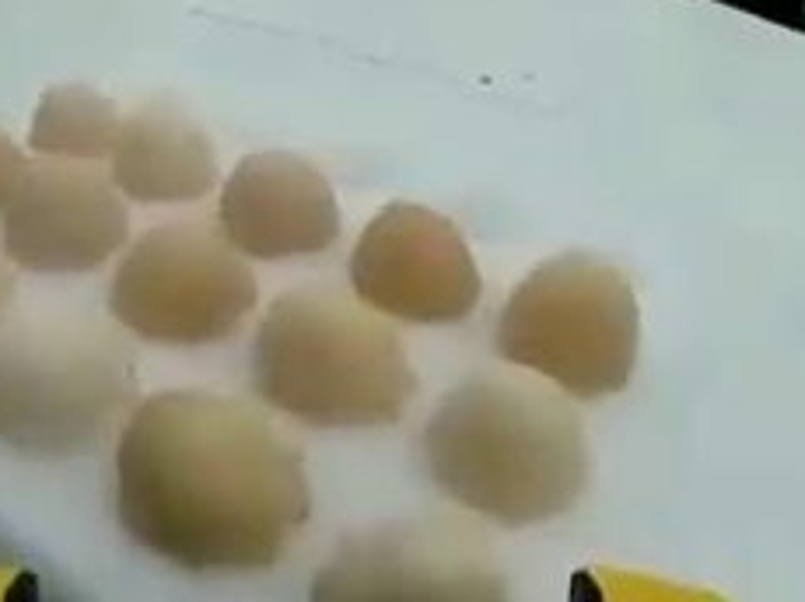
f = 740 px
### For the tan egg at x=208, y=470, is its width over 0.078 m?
No

